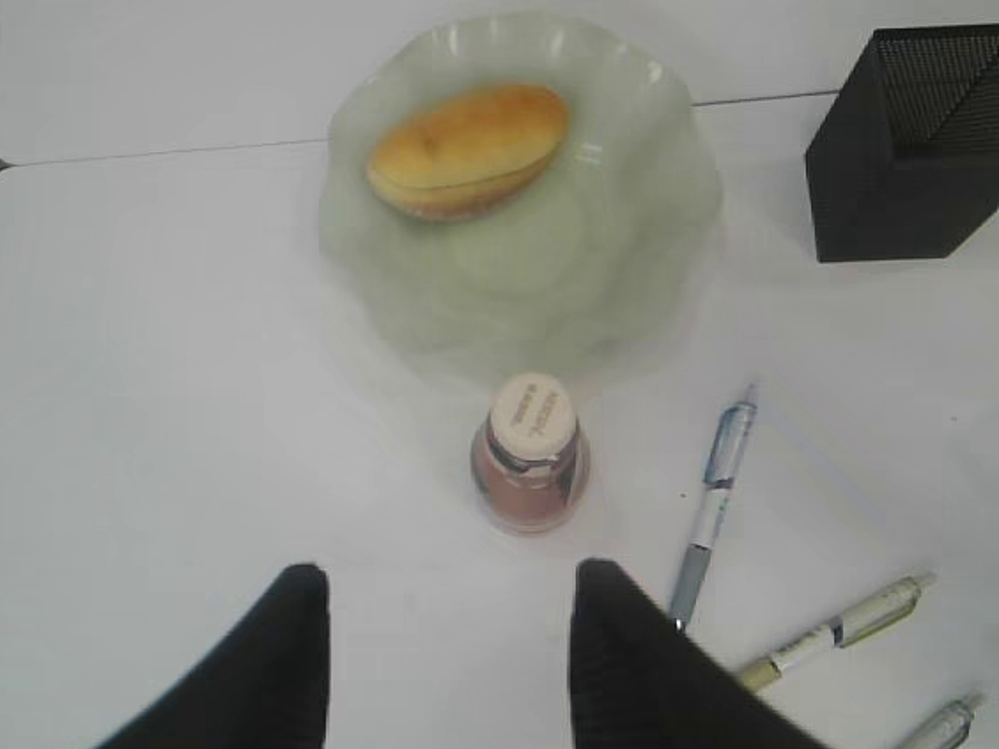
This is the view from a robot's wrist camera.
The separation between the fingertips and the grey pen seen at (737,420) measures 15.1 inches.
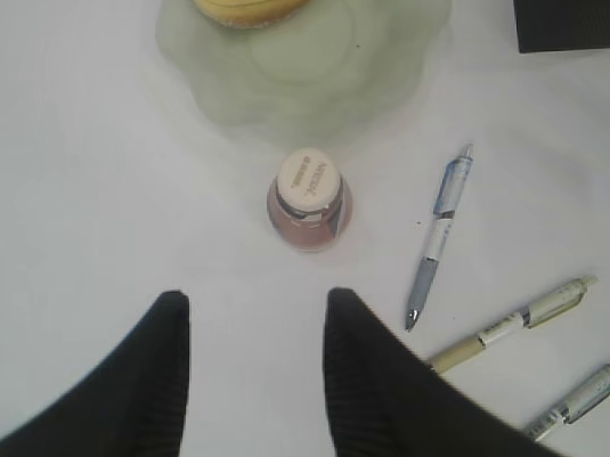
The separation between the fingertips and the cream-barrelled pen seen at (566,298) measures 14.3 inches.
